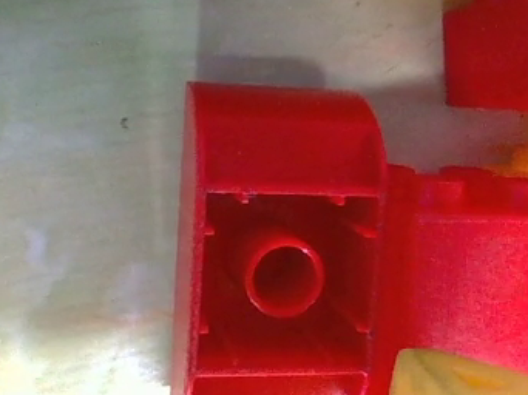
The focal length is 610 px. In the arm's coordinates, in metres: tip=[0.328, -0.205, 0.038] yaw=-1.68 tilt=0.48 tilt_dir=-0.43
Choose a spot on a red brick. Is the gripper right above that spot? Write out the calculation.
Red brick: pixel (277, 267)
Spot straight below the gripper: (186, 329)
Gap right in the image ~ 0.016 m
Gap up in the image ~ 0.009 m
Image right, in the arm's axes = (cos(yaw), sin(yaw)) = (cos(-1.68), sin(-1.68)) = (-0.109, -0.994)
Image up, in the arm's axes = (-sin(yaw), cos(yaw)) = (0.994, -0.109)
Move = gap right * image right + gap up * image up = 0.016 * (-0.109, -0.994) + 0.009 * (0.994, -0.109) = (0.007, -0.017) m
Goal = tip + move = (0.328, -0.205) + (0.007, -0.017) = (0.335, -0.222) m
Length of the move = sqrt(0.007**2 + (-0.017)**2) = 0.018 m
Lined up (within 0.02 m)? 0.018 < 0.02, so yes
